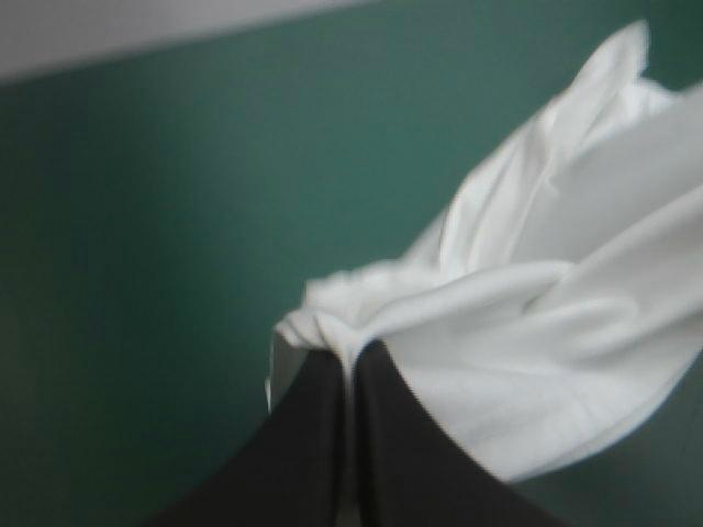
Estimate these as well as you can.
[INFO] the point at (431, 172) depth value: 55.0 centimeters
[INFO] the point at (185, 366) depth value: 44.5 centimeters
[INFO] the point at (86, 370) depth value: 44.1 centimeters
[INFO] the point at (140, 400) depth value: 43.1 centimeters
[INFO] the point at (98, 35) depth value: 60.7 centimeters
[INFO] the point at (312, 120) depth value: 57.7 centimeters
